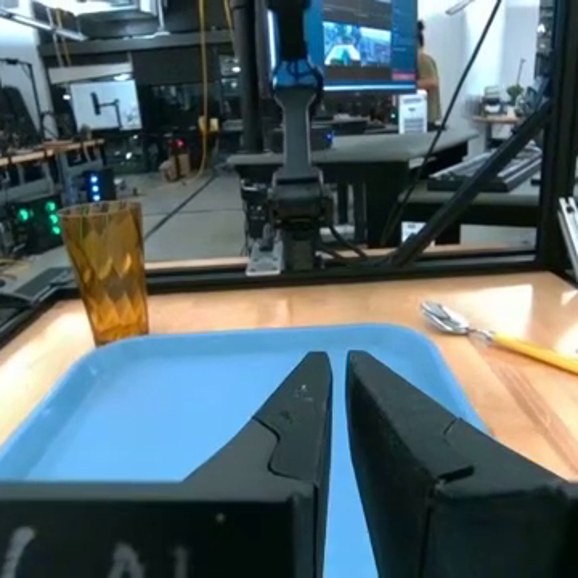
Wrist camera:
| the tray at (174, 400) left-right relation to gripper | Left. |
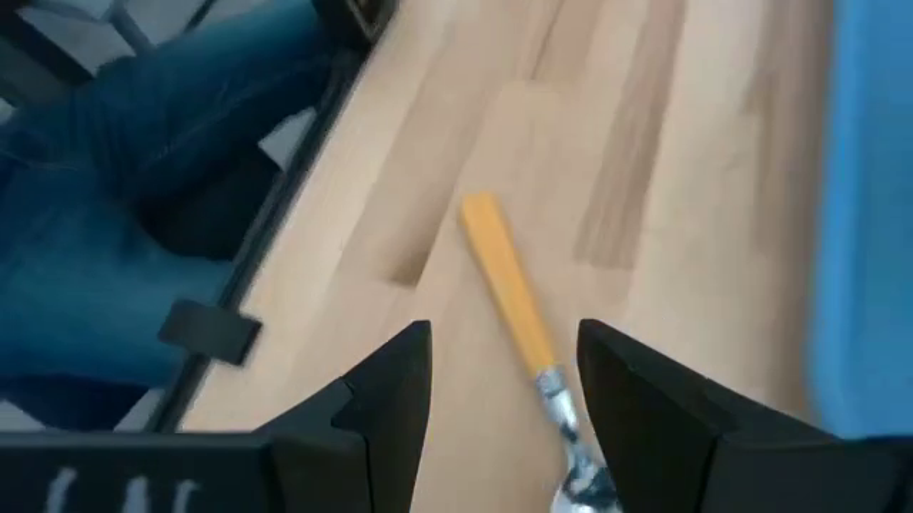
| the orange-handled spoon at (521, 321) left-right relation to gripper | Right. |
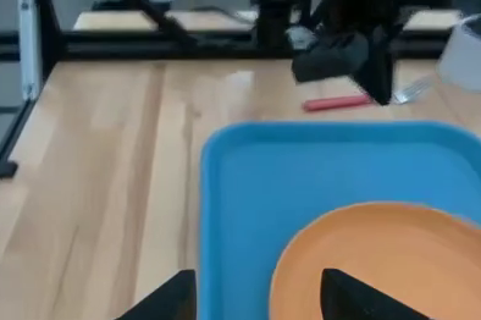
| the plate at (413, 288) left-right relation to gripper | Right. |
